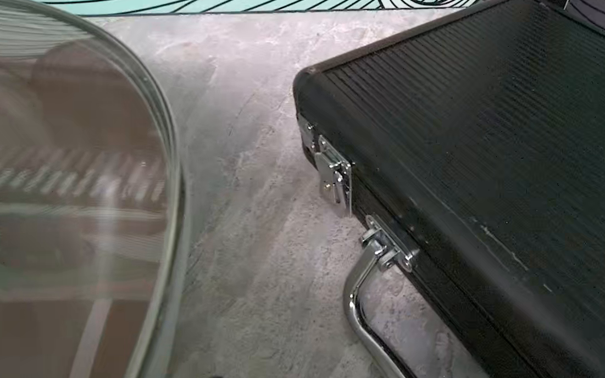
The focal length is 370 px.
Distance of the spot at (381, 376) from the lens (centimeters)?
16.4
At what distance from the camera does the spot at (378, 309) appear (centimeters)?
18.1
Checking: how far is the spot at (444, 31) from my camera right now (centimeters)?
23.2
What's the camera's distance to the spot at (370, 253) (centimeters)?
17.2
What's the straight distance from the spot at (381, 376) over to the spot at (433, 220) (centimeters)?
7.2
